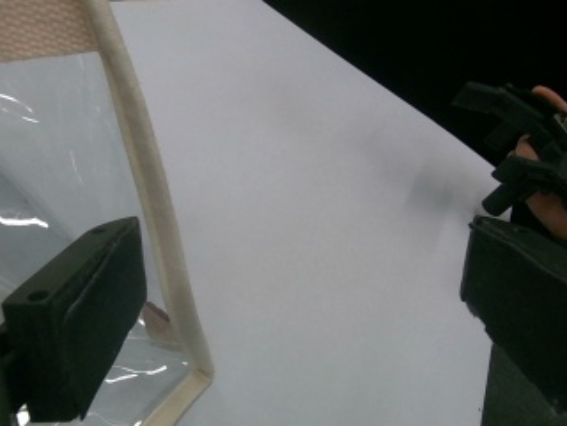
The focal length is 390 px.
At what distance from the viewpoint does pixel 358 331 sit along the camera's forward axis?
26.2 cm

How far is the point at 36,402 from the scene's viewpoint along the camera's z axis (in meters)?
0.06

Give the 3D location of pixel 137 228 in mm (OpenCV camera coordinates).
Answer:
(-36, 4, 92)

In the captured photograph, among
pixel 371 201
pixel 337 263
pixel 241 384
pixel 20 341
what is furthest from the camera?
pixel 371 201

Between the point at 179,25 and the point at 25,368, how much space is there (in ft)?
1.49

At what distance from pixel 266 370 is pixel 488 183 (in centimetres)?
42.7

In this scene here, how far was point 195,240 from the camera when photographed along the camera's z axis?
0.25m

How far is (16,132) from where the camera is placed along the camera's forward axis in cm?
24.4

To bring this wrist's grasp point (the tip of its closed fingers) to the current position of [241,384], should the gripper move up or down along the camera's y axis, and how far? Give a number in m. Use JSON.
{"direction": "down", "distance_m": 0.083}

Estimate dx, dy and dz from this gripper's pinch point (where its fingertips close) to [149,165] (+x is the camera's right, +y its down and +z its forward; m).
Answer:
(-0.047, -0.022, 0.006)

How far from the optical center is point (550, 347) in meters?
0.07

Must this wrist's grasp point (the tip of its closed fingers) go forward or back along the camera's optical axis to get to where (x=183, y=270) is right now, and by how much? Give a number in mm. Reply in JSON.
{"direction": "forward", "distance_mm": 25}

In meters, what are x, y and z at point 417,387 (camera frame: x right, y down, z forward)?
(0.087, 0.113, 0.252)

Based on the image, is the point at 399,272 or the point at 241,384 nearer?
the point at 241,384

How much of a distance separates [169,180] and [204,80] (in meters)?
0.15

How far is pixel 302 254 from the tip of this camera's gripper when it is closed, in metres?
0.17

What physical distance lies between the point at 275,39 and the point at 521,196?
1.187ft

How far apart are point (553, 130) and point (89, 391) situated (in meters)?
0.41

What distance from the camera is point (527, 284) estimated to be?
0.08 m

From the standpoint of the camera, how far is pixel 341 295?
27.5 centimetres

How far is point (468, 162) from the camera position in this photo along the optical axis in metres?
0.53

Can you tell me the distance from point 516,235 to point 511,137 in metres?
0.36

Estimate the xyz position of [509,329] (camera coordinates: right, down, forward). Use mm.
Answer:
(46, 24, 80)

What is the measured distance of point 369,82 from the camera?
57.7 cm

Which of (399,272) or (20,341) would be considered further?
(399,272)

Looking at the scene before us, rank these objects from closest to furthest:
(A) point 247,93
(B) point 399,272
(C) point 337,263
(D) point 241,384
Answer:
(D) point 241,384 → (C) point 337,263 → (B) point 399,272 → (A) point 247,93

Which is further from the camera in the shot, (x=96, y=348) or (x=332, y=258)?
(x=332, y=258)
